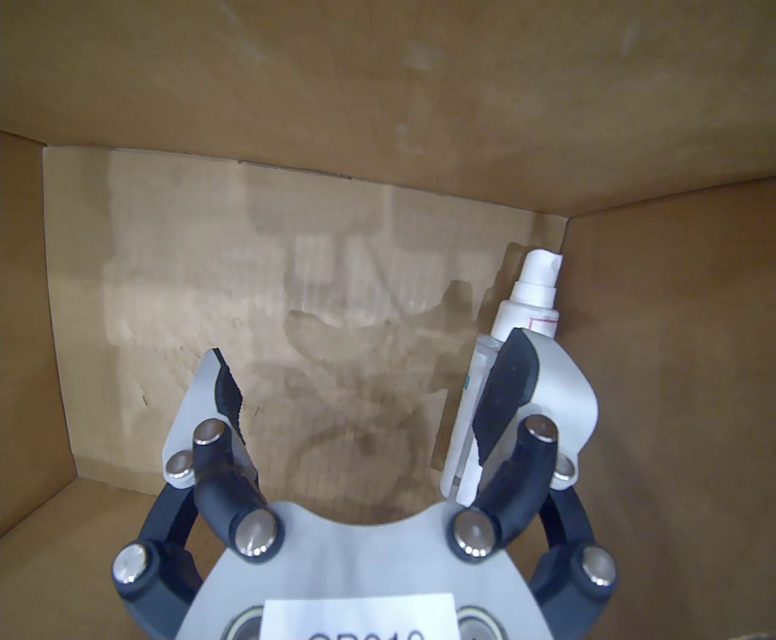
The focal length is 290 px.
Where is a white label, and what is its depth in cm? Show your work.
Position in the image: (361, 618)
Edge pixels: (262, 616), (456, 616)
Apparent size = 456 − 262 = 194 px
Physical size ≈ 3.2 cm
Depth = focal length × physical size ÷ apparent size = 290 × 3.2 ÷ 194 = 4.8 cm
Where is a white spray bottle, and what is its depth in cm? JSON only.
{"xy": [527, 304], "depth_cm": 13.8}
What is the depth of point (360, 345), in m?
0.163
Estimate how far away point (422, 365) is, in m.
0.165
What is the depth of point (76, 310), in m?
0.162
